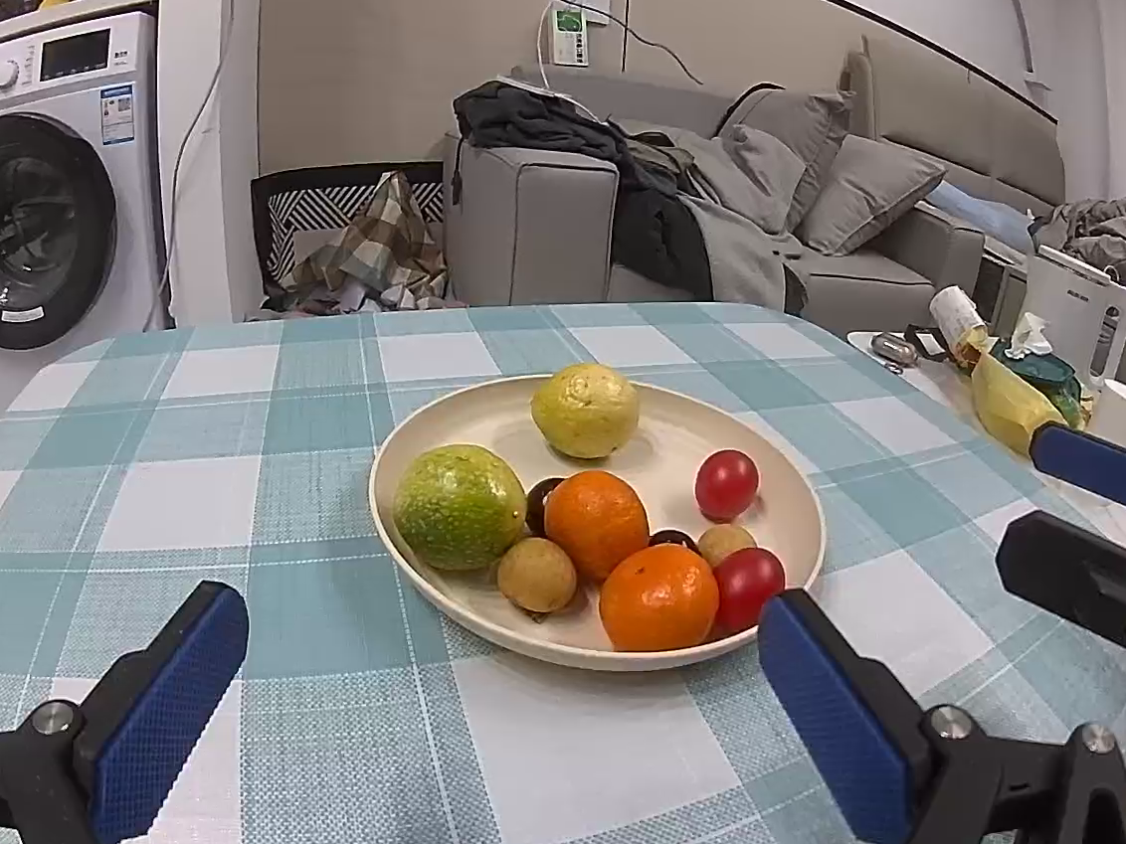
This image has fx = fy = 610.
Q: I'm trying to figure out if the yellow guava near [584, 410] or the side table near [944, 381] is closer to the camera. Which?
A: The yellow guava, it seems.
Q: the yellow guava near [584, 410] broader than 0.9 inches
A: Yes
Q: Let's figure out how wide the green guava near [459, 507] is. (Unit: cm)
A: About 5.0 centimetres across.
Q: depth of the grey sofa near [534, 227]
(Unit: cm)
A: Its depth is about 98.4 centimetres.
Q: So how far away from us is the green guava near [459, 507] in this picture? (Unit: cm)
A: Roughly 21.2 centimetres from the viewpoint.
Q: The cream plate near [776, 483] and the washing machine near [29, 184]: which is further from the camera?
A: I think the washing machine.
